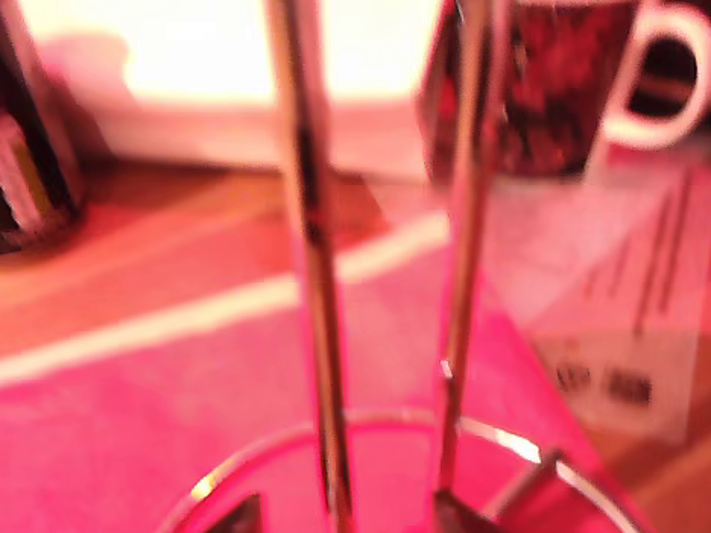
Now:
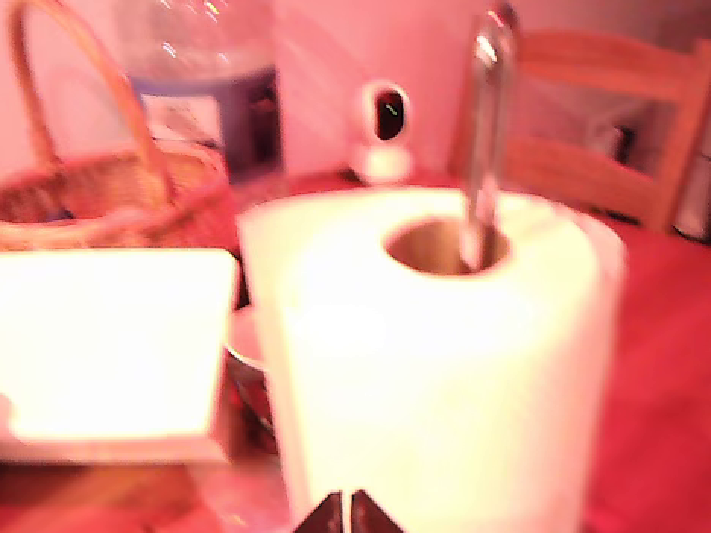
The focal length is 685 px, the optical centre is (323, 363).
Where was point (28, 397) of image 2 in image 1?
[150, 40]
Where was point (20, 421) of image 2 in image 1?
[138, 70]
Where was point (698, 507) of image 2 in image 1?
out of view
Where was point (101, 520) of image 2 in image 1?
[242, 234]
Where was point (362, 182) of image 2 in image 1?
out of view
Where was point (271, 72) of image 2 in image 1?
out of view
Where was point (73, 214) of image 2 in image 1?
out of view
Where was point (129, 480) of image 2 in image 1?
[285, 192]
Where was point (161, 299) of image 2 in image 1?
out of view
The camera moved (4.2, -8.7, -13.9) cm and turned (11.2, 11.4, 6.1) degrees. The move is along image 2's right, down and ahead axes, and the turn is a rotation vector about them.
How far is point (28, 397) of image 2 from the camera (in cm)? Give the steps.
Match in image 1: (150, 40)
Lens distortion: small
With the camera's turn undone = (150, 40) rotated by (-11.2, -11.4, -6.1) degrees = (-15, 201)
Parallax in y = 201 − 397 = -196 px
Pixels from centre = 201 − 363 = -162 px
Depth = (focal length × move down − pixels from centre × move ahead) / parallax = (685 × (-8.7) − (-162) × (-13.9)) / (-196) = (-5959.5 − 2251.8) / (-196) = -8211.3 / (-196) = 41.9 cm
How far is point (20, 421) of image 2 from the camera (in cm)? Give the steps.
Match in image 1: (138, 70)
Lens distortion: small
With the camera's turn undone = (138, 70) rotated by (-11.2, -11.4, -6.1) degrees = (-27, 230)
Parallax in y = 230 − 421 = -191 px
Pixels from centre = 230 − 363 = -133 px
Depth = (focal length × move down − pixels from centre × move ahead) / parallax = (685 × (-8.7) − (-133) × (-13.9)) / (-191) = (-5959.5 − 1848.7) / (-191) = -7808.2 / (-191) = 40.9 cm
